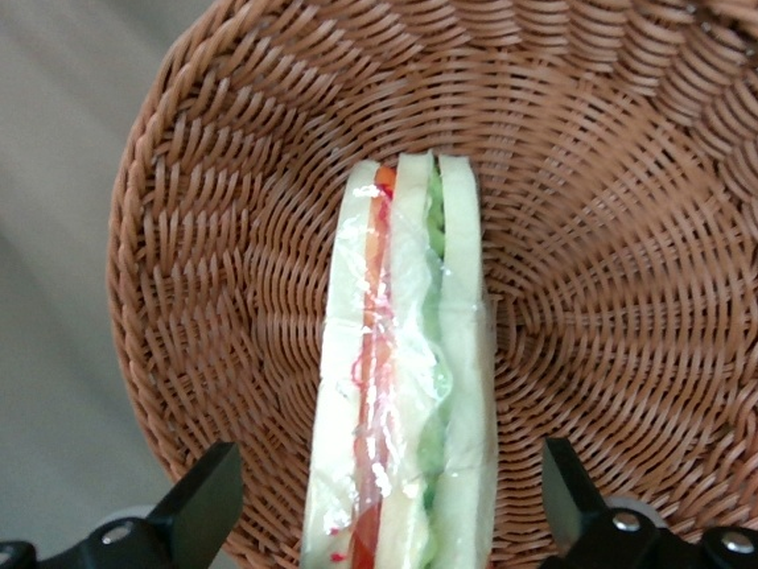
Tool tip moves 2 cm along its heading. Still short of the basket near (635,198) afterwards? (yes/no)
Yes.
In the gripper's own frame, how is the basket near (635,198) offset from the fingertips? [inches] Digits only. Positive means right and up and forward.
3.6, 2.7, 1.7
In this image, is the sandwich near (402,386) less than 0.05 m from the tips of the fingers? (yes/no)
Yes.
